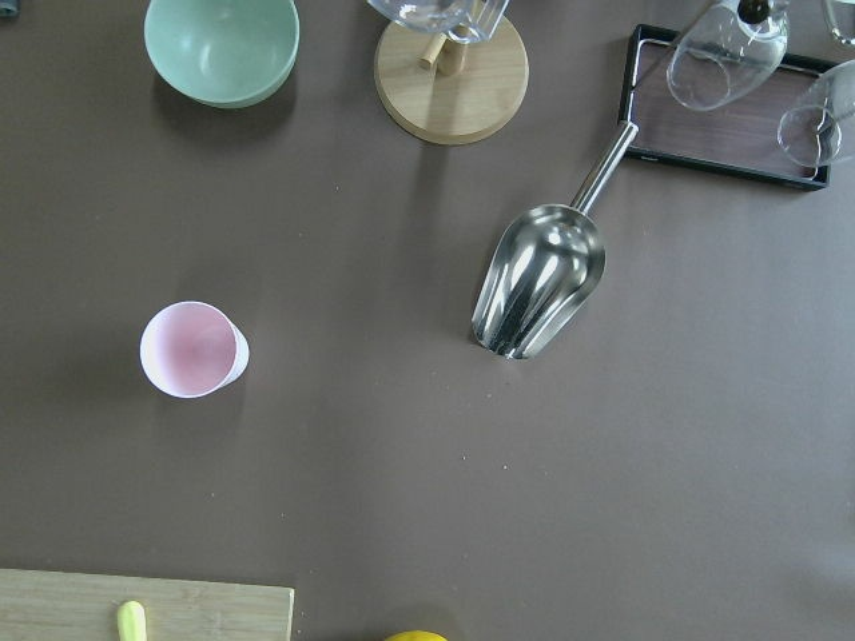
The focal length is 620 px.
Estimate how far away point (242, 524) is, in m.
0.556
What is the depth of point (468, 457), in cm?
57.2
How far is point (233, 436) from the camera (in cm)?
56.3
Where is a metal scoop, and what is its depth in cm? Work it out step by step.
Position in the image: (548, 263)
Edge pixels: (502, 354), (601, 156)
Size in the image = √((601 − 502)² + (354 − 156)²) = 221 px
True size ≈ 20.0 cm
Distance from the camera = focal length × true size / size in the image = 620 × 20.0 / 221 = 56.1 cm
